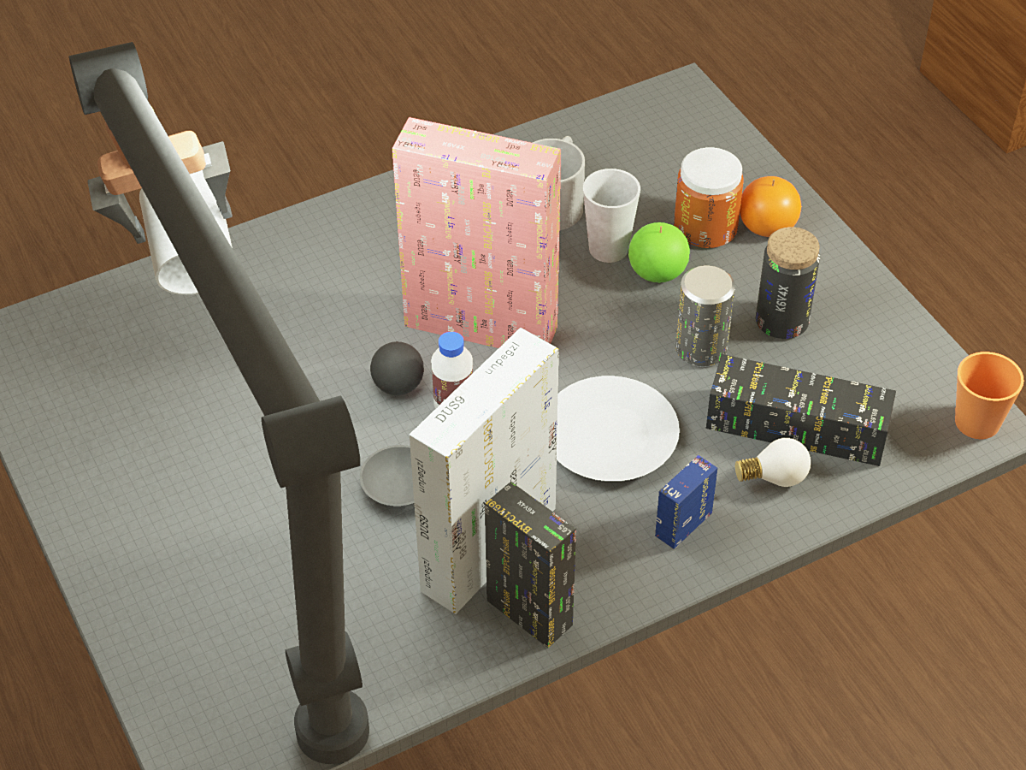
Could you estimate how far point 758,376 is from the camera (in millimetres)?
2260

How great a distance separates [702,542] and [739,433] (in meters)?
0.170

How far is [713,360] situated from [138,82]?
2.744 ft

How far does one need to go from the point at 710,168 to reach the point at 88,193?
1.823 metres

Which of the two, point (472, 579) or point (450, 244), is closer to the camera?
point (472, 579)

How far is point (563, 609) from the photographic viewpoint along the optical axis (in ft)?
6.746

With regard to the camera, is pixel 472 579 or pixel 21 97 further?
pixel 21 97

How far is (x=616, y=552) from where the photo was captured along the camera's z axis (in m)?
2.170

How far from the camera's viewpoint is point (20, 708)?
10.014 feet

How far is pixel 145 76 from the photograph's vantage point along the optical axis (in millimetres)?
4110

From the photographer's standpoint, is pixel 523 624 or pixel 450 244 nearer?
pixel 523 624

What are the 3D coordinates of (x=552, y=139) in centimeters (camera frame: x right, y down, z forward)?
(5.3, -32.9, 251.2)

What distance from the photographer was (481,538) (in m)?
2.072

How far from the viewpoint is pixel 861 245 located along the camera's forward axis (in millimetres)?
2501

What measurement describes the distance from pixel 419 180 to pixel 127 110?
481mm

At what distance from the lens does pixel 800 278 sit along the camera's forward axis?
90.62 inches

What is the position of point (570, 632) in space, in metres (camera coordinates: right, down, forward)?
(0.065, 0.278, 2.097)

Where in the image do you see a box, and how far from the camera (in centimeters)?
(686, 501), 212.1 centimeters
